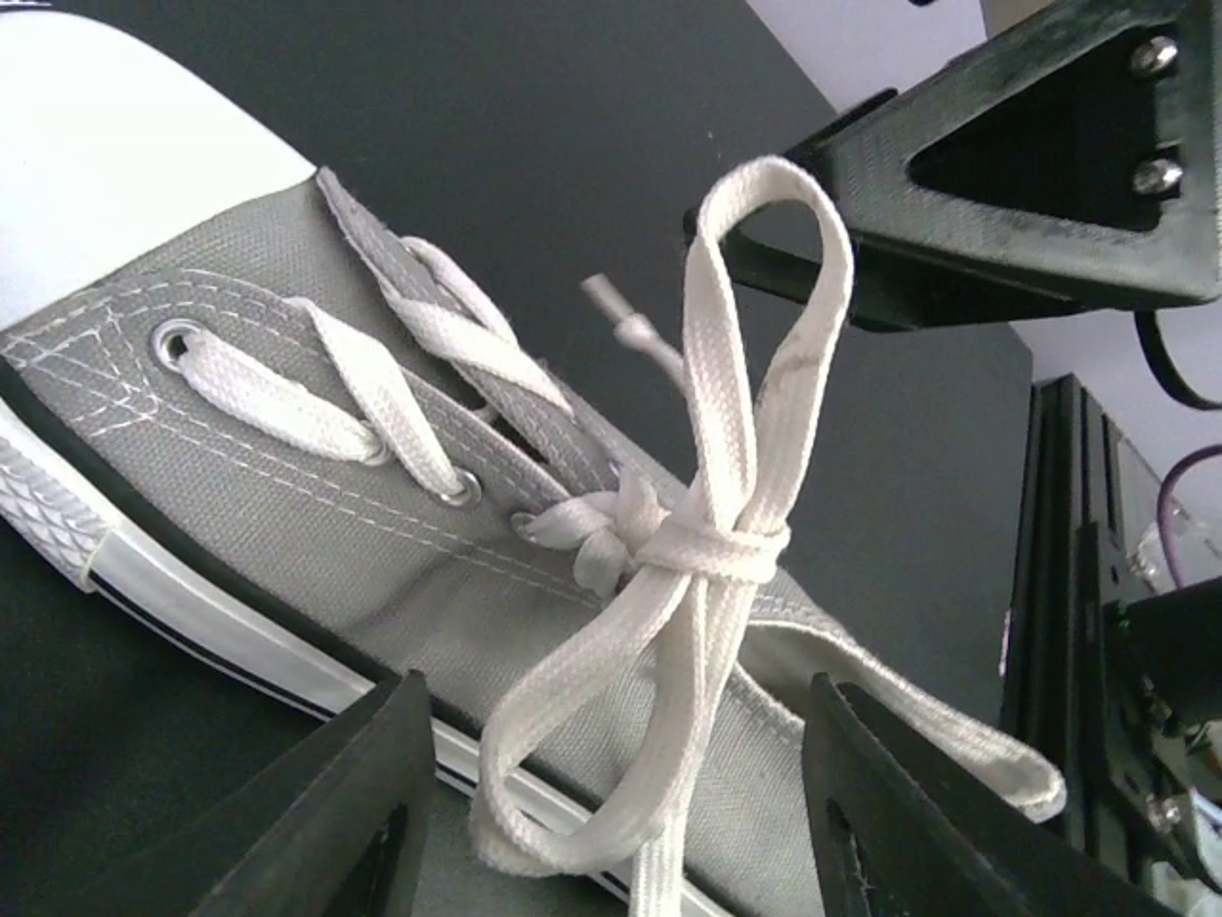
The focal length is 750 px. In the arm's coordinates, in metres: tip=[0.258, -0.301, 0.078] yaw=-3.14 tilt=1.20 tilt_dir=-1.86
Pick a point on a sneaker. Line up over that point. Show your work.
Sneaker: pixel (281, 438)
Where the gripper would land: (560, 747)
Error right in the picture ~ -0.045 m
Error up in the picture ~ 0.047 m
Picture right, in the arm's axes = (cos(yaw), sin(yaw)) = (cos(-3.14), sin(-3.14)) = (-1.000, -0.002)
Picture up, in the arm's axes = (-sin(yaw), cos(yaw)) = (0.002, -1.000)
Move = error right * picture right + error up * picture up = -0.045 * (-1.000, -0.002) + 0.047 * (0.002, -1.000) = (0.045, -0.047) m
New position = tip + move = (0.258, -0.301) + (0.045, -0.047) = (0.303, -0.348) m
Distance to move = sqrt(0.045**2 + (-0.047)**2) = 0.065 m
Lined up already (within 0.02 m)? 0.065 >= 0.02, so no
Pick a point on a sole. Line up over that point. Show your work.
Sole: pixel (52, 505)
Where the gripper would land: (560, 747)
Error right in the picture ~ -0.072 m
Error up in the picture ~ 0.032 m
Picture right, in the arm's axes = (cos(yaw), sin(yaw)) = (cos(-3.14), sin(-3.14)) = (-1.000, -0.002)
Picture up, in the arm's axes = (-sin(yaw), cos(yaw)) = (0.002, -1.000)
Move = error right * picture right + error up * picture up = -0.072 * (-1.000, -0.002) + 0.032 * (0.002, -1.000) = (0.072, -0.032) m
New position = tip + move = (0.258, -0.301) + (0.072, -0.032) = (0.330, -0.333) m
Distance to move = sqrt(0.072**2 + (-0.032)**2) = 0.079 m
Lined up already (within 0.02 m)? 0.079 >= 0.02, so no
